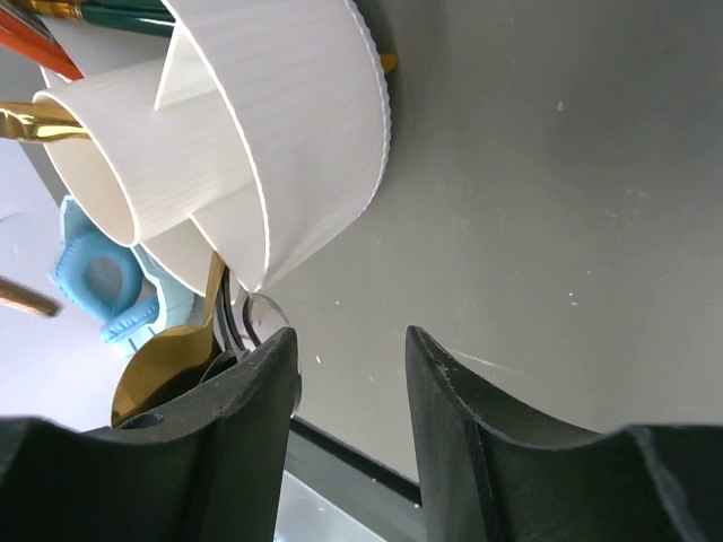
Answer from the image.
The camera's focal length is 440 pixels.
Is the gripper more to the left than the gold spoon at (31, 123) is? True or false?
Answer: False.
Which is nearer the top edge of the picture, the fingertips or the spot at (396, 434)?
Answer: The fingertips.
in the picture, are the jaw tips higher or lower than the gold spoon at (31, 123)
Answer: Lower.
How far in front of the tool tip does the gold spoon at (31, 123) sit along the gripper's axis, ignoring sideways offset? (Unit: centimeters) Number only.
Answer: 6.5
